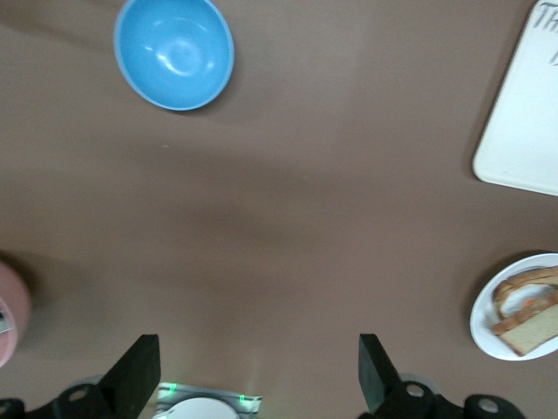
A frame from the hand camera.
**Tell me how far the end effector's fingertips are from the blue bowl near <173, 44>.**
Close to 15.6 in.

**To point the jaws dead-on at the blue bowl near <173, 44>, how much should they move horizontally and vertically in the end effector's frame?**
Move the gripper 5.0 in left and 9.9 in up.

